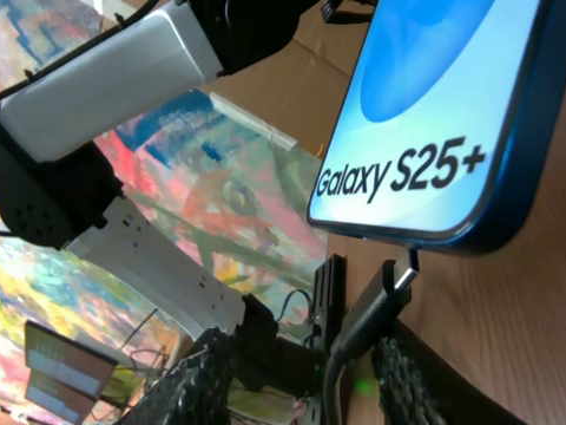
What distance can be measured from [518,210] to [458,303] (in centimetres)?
35.3

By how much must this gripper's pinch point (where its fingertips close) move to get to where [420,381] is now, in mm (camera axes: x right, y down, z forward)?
(24, -4, -27)

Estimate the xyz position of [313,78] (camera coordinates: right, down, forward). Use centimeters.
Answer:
(6.5, -28.7, 81.6)

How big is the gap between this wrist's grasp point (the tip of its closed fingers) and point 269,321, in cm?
39.1

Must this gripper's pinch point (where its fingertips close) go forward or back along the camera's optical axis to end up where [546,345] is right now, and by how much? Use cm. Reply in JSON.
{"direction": "forward", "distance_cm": 18.6}

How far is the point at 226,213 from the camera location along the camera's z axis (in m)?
1.165

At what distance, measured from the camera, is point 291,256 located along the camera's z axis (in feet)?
4.073

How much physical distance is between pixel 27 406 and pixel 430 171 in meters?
3.449

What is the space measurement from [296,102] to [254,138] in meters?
0.170

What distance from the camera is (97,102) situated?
288 millimetres

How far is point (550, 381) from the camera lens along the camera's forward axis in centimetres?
26.7

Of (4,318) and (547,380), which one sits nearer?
(547,380)

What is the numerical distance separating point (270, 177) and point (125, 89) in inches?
30.50

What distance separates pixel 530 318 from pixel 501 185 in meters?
0.305

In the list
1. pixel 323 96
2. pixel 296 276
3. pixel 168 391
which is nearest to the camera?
pixel 168 391

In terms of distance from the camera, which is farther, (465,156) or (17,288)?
(17,288)

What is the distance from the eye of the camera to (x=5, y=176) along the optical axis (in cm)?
30.8

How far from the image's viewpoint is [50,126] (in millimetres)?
301

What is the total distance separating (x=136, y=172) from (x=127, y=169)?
0.082ft

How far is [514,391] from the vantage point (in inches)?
11.25

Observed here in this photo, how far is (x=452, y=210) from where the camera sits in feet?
0.221

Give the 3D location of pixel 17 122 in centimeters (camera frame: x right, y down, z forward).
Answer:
(-20.8, -7.1, 29.9)

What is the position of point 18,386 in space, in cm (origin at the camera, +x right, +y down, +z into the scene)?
(-170.9, 112.3, 247.2)

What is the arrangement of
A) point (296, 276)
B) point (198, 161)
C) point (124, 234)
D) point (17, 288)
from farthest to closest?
point (17, 288) > point (296, 276) > point (198, 161) > point (124, 234)

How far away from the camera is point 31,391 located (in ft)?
6.550

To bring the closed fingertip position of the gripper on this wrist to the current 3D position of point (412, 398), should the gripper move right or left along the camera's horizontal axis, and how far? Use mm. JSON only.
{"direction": "right", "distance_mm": 24}

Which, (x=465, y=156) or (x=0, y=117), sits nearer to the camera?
(x=465, y=156)
